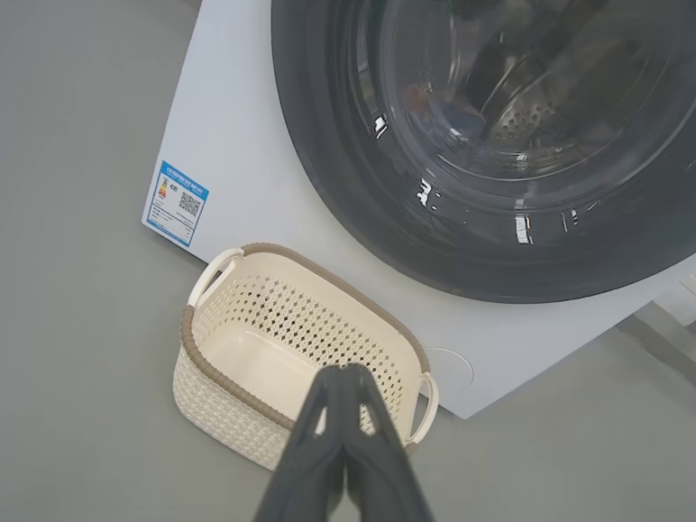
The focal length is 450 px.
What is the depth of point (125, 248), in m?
0.586
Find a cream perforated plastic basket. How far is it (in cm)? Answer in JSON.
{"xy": [278, 321], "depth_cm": 60.8}
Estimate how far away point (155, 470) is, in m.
0.441
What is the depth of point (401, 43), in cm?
42.0
